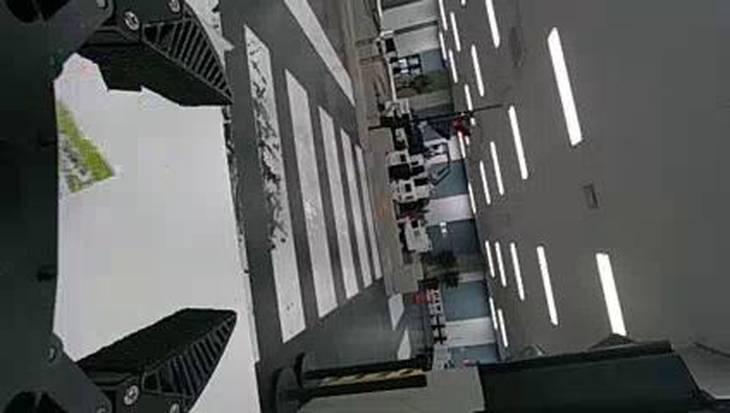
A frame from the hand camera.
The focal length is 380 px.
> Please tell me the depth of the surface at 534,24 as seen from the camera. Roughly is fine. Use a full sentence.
The surface at 534,24 lies at roughly 459 centimeters from the camera.
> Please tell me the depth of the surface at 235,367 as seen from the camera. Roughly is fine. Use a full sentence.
The surface at 235,367 lies at roughly 61 centimeters from the camera.
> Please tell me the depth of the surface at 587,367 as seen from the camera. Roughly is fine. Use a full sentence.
The surface at 587,367 lies at roughly 139 centimeters from the camera.
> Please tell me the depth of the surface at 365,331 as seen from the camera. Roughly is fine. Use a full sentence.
The surface at 365,331 lies at roughly 470 centimeters from the camera.
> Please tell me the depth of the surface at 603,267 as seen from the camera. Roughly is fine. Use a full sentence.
The surface at 603,267 lies at roughly 374 centimeters from the camera.
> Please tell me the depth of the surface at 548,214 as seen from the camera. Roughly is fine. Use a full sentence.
The surface at 548,214 lies at roughly 541 centimeters from the camera.
